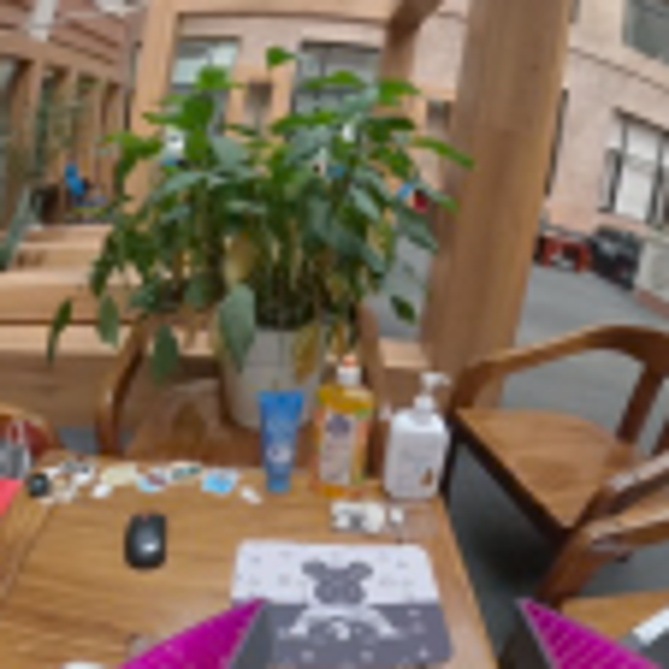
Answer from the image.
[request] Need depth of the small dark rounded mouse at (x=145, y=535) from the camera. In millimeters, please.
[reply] 604 mm
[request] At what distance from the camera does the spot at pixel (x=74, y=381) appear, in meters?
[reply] 1.772 m
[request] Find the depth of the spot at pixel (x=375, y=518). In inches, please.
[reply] 27.8 in
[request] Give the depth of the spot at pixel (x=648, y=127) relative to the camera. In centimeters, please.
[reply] 680.2 cm
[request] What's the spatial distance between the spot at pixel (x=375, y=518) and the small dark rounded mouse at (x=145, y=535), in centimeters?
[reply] 32.5 cm
